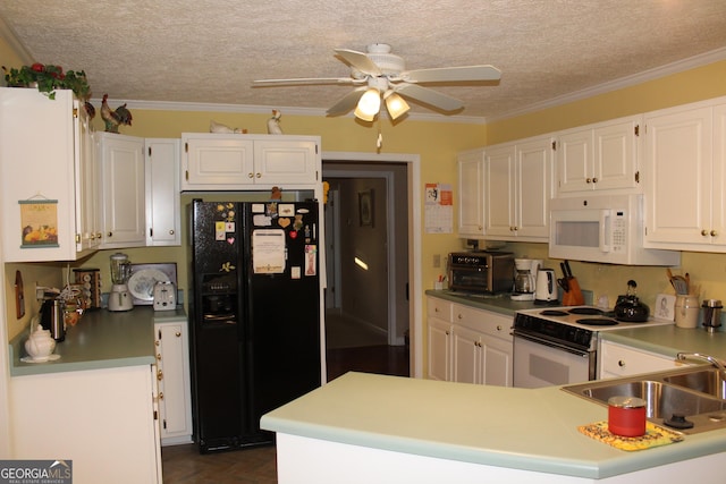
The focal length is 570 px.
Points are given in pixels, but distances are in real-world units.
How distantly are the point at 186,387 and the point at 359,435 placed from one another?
2609 millimetres

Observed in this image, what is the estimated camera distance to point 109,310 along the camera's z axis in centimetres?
412

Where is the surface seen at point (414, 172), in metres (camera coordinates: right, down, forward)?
(0.45, -0.60, 5.00)

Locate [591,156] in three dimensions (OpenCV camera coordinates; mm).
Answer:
(1417, -527, 3547)

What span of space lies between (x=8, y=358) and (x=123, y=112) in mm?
2050

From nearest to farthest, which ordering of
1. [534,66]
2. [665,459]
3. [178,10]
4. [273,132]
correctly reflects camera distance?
[665,459], [178,10], [534,66], [273,132]

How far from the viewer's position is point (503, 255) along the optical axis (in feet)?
15.0

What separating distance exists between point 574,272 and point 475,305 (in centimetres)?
77

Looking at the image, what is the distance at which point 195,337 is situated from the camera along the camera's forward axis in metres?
3.76

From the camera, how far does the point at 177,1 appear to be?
2330 millimetres

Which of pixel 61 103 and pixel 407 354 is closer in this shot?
pixel 61 103

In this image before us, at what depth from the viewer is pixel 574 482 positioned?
1588 millimetres

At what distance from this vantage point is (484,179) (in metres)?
4.66

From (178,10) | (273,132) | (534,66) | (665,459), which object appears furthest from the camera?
(273,132)

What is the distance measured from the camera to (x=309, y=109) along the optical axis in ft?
15.0

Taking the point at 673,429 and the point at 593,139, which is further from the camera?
the point at 593,139

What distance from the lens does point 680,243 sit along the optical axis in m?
3.01

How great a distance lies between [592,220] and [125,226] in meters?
3.01

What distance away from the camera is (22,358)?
8.63ft

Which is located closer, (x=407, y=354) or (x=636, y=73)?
(x=636, y=73)

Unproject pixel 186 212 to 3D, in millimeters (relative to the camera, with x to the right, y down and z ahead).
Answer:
(-1278, -214, 4145)

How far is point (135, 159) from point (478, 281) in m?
2.72

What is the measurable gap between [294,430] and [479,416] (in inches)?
23.1
